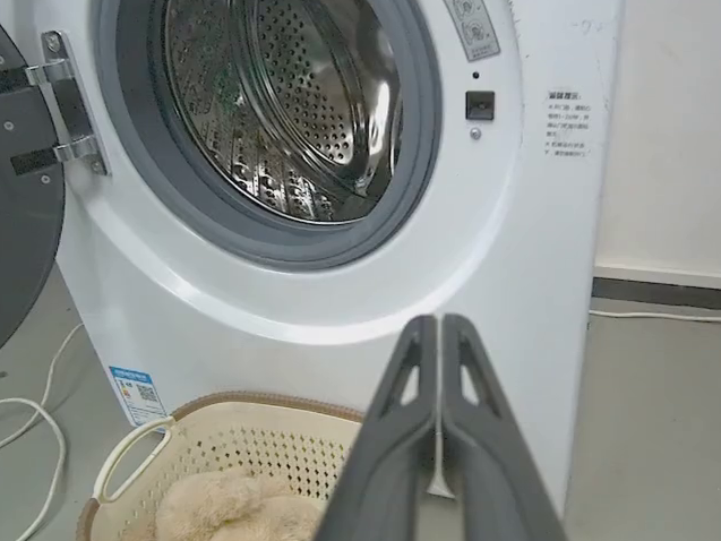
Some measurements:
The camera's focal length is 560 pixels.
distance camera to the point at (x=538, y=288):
458 millimeters.
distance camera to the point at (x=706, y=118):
807 millimeters.
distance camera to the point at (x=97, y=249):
658 millimeters.
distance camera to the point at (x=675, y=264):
929 millimeters.
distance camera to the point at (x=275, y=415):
657 millimeters.
